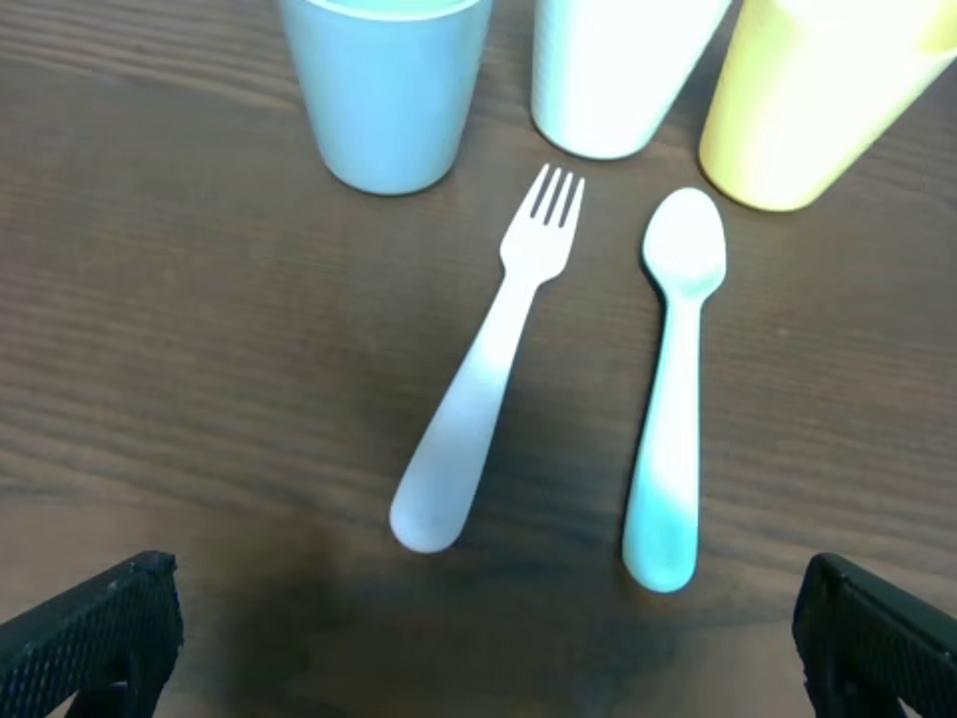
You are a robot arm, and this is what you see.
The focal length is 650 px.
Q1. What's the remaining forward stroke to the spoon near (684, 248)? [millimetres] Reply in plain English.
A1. The along-axis distance from the fingertips to the spoon near (684, 248) works out to 176 millimetres.

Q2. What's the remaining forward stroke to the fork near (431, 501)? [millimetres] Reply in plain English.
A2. The along-axis distance from the fingertips to the fork near (431, 501) works out to 85 millimetres.

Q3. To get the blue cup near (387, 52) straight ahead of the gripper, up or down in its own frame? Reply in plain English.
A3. To aim directly at the blue cup near (387, 52), the end effector must shift, in its own frame, up.

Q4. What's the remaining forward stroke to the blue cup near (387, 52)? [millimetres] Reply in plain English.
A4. The along-axis distance from the fingertips to the blue cup near (387, 52) works out to 147 millimetres.

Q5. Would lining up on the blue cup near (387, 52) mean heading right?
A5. no

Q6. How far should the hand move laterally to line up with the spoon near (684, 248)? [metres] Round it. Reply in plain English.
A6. The lateral shift required before the jaws line up with the spoon near (684, 248) is 0.08 metres to the right.

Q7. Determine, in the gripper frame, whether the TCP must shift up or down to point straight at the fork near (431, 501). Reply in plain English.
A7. To aim directly at the fork near (431, 501), the end effector must shift, in its own frame, down.

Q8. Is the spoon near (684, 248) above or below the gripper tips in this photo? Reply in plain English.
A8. In the photo, the spoon near (684, 248) is above the gripper tips.

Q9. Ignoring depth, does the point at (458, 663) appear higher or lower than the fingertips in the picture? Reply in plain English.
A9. In the picture, the point at (458, 663) appears lower than the fingertips.

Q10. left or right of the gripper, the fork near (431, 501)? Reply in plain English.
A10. The side of the gripper that the fork near (431, 501) is on is the left.

